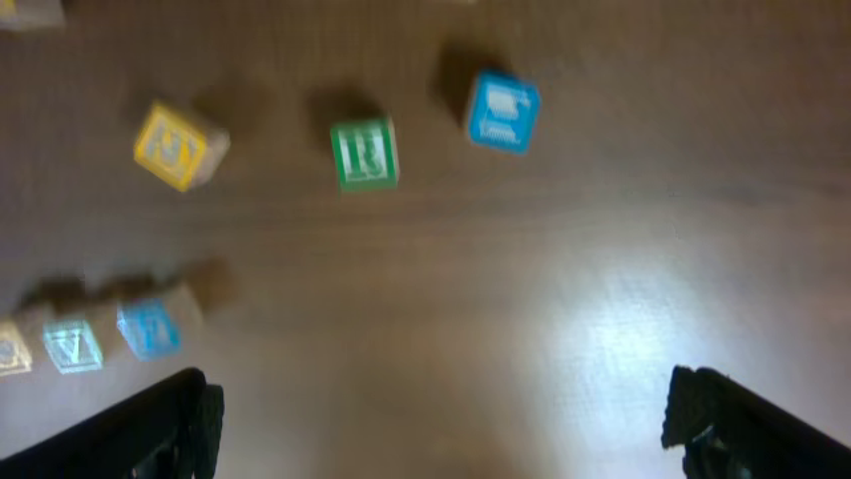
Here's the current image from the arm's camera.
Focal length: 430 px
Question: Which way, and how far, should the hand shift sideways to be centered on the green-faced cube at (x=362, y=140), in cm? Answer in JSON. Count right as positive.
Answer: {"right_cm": -3.2}

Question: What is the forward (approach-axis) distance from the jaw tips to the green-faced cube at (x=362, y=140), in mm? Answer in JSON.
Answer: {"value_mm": 152}

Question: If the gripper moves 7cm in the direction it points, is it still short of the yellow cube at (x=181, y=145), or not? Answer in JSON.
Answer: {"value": true}

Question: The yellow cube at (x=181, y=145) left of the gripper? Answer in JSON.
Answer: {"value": true}

